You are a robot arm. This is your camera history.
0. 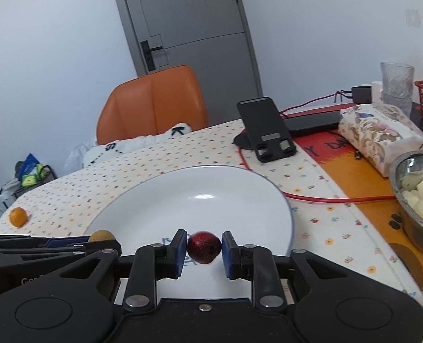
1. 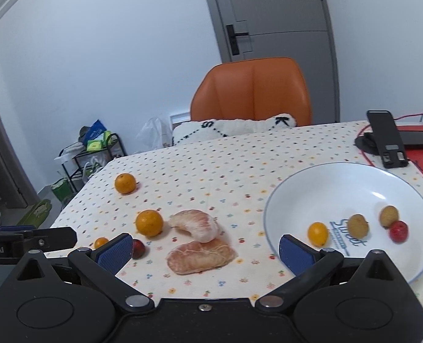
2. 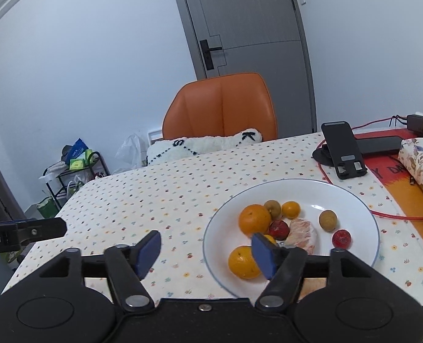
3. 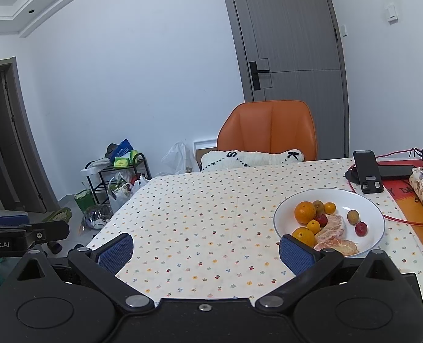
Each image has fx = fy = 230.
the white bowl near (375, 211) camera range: 336 mm.
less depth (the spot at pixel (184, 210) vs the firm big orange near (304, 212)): The firm big orange near (304, 212).
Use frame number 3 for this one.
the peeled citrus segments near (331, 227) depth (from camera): 353 mm.
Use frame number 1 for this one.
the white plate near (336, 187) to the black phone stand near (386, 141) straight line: 170 mm.
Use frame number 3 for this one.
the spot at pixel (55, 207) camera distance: 2396 mm.
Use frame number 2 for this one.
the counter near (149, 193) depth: 470 mm.
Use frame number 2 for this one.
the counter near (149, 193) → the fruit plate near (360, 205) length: 393 mm.
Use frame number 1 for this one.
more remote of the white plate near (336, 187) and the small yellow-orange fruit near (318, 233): The white plate.
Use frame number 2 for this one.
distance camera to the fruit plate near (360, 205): 240 mm.
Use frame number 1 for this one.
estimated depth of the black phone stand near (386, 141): 319 mm.
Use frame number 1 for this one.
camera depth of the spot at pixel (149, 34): 1467 mm.
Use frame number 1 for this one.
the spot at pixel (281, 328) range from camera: 44 mm.
